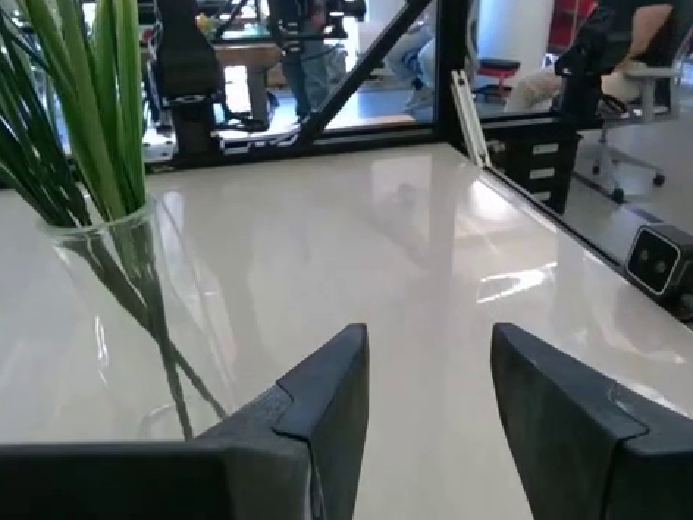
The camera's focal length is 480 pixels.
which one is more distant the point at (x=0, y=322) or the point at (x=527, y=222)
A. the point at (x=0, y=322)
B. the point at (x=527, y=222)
B
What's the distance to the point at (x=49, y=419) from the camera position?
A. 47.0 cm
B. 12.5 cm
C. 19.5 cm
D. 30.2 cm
D
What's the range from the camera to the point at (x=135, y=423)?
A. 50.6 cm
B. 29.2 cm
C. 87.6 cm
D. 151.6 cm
B
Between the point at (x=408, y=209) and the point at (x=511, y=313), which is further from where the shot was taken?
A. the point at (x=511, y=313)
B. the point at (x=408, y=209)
B
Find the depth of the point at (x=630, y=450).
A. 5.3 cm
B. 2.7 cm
A
